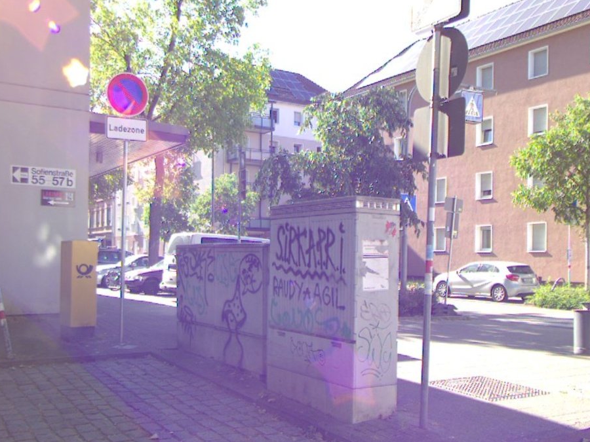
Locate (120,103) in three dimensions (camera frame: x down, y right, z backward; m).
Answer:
(-1.58, -2.47, -9.11)

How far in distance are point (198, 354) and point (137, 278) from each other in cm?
1451

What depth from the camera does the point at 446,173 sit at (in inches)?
1477

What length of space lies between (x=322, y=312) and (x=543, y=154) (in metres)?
17.1

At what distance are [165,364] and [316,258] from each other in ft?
9.67

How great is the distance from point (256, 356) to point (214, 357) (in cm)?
91

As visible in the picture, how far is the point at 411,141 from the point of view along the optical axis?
5.61m

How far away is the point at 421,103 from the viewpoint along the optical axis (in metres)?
5.47

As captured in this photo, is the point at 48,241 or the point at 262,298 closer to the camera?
the point at 262,298

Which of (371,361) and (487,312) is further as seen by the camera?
(487,312)

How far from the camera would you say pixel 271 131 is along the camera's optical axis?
2306 inches

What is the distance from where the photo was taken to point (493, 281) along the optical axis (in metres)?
23.5

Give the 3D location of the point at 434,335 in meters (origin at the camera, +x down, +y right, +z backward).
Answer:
(1.82, 2.29, -10.60)

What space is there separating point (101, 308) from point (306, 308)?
7.85 m

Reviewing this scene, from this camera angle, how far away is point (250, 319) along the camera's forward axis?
7.12m

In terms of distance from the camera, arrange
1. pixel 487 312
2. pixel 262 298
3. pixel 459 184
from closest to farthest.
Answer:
pixel 262 298
pixel 487 312
pixel 459 184

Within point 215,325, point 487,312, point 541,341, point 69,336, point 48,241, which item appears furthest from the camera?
point 487,312

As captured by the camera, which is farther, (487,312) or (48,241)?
(487,312)

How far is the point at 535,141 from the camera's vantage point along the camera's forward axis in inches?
816

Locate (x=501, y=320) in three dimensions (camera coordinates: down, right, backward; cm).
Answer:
(209, 447, -1406)

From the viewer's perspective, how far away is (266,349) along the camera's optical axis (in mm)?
6523

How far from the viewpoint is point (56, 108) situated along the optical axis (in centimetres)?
1164

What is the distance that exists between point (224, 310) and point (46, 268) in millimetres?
5337
